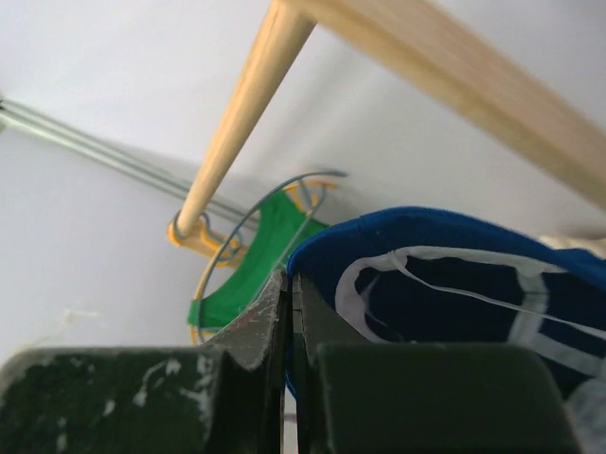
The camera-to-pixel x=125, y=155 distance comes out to 71.7 centimetres.
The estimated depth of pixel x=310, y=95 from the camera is 44.1 centimetres.
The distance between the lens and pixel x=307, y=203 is 60.7 centimetres.
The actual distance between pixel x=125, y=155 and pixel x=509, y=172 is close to 66.0 centimetres.
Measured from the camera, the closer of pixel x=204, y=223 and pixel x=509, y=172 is pixel x=509, y=172.
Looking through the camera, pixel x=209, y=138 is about 59.1 centimetres away.
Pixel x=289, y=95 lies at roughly 45.0 centimetres from the camera.
